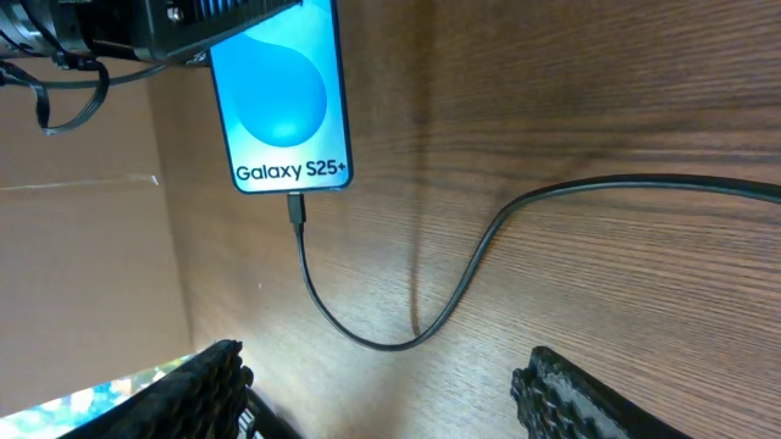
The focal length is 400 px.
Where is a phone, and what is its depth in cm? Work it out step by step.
Position in the image: (275, 62)
Edge pixels: (219, 105), (344, 92)
Span in pixels = sqrt((344 - 219)^2 + (105 - 92)^2) = 126 px
Real span ≈ 7.4 cm
Distance from the camera = focal length * real span / span in pixels = 400 * 7.4 / 126 = 23.5 cm
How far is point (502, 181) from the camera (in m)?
0.20
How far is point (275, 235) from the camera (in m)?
0.43
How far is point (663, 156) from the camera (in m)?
0.14
